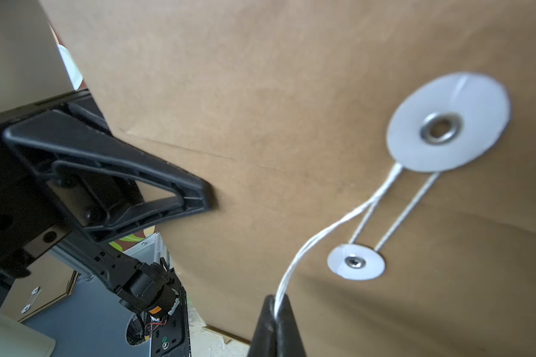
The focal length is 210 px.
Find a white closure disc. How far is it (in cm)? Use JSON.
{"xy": [464, 103], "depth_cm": 4.7}
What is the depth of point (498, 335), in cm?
8.9
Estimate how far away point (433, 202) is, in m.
0.06
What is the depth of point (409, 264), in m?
0.08
